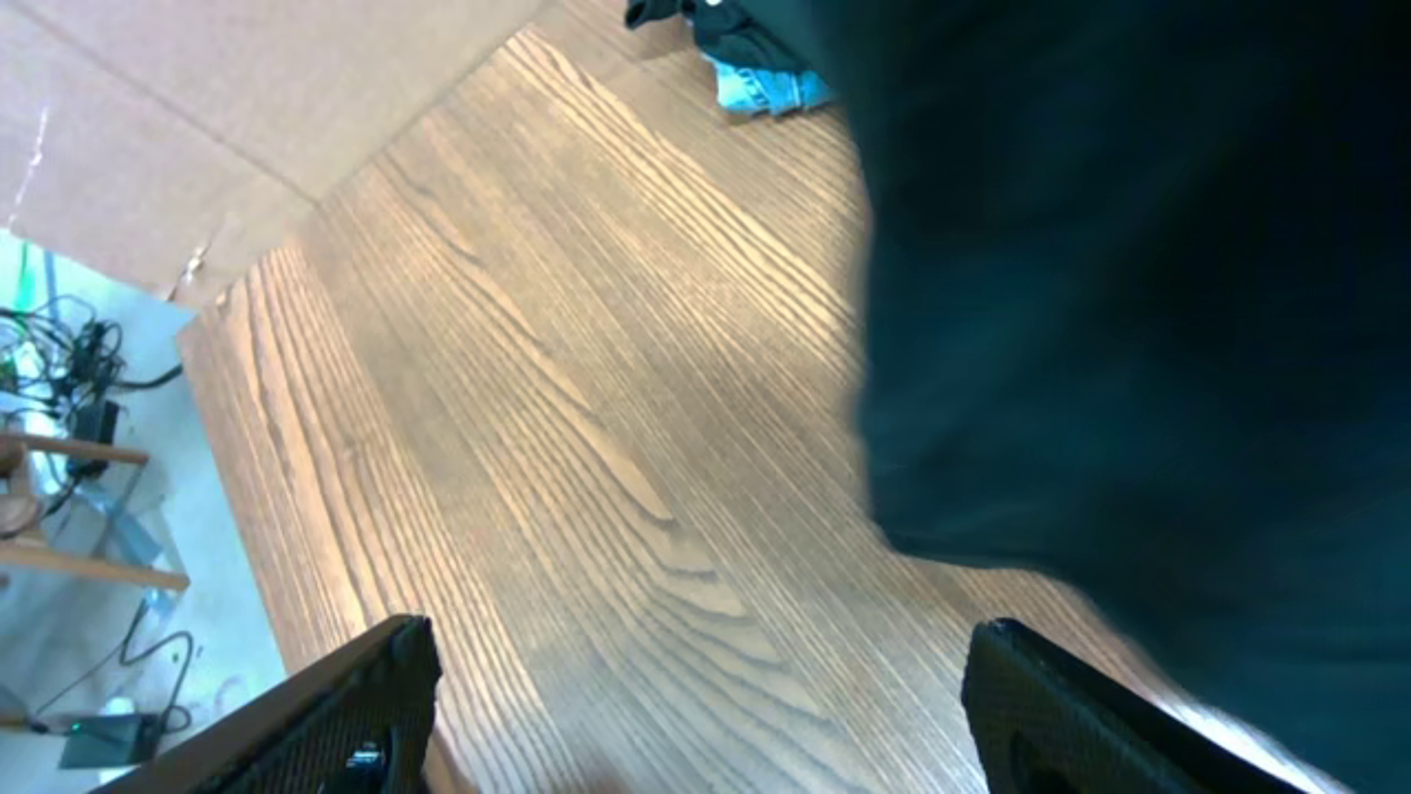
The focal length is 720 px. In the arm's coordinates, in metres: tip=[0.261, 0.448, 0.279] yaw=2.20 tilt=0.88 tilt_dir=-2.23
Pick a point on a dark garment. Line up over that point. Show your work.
Dark garment: at (737, 43)
Where the gripper would land: (884, 687)
Error right in the picture ≈ -0.054 m
Error up in the picture ≈ 0.383 m
Picture right, in the arm's axes = (cos(yaw), sin(yaw)) = (cos(2.20), sin(2.20)) = (-0.589, 0.808)
Picture up, in the arm's axes = (-sin(yaw), cos(yaw)) = (-0.808, -0.589)
Move = error right × picture right + error up × picture up = -0.054 × (-0.589, 0.808) + 0.383 × (-0.808, -0.589) = (-0.278, -0.269) m
New position = tip + move = (0.261, 0.448) + (-0.278, -0.269) = (-0.017, 0.179) m
Distance to move = √((-0.278)² + (-0.269)²) = 0.387 m
Lined up before the move (within 0.02 m)? 0.387 ≥ 0.02, so no
